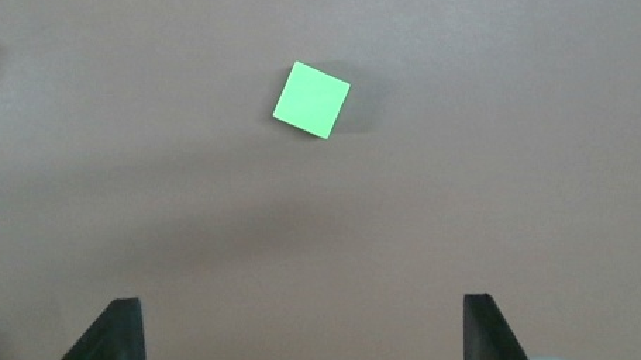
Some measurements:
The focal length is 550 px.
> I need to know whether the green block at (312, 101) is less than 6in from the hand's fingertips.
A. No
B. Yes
A
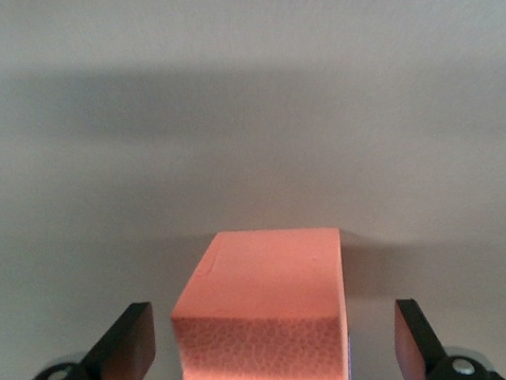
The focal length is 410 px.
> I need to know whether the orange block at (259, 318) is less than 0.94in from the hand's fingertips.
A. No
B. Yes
A
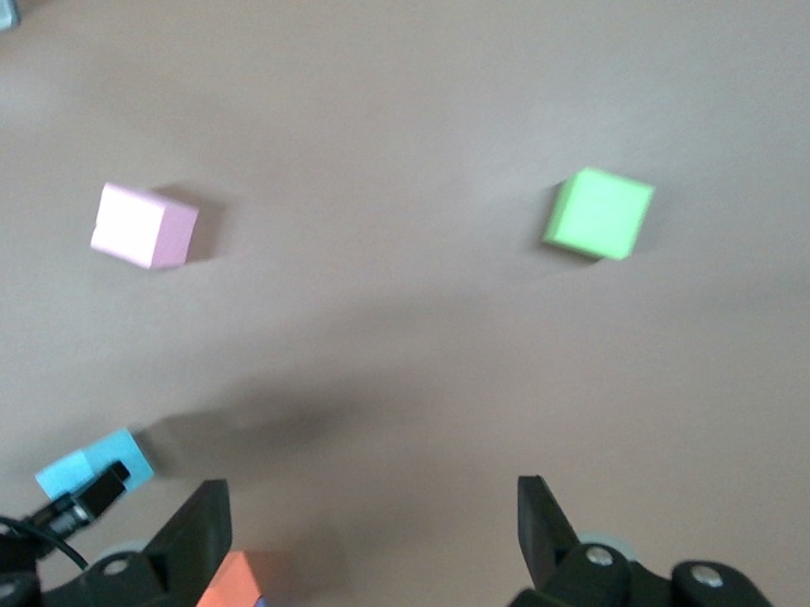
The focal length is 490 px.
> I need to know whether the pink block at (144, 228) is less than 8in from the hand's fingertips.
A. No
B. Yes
A
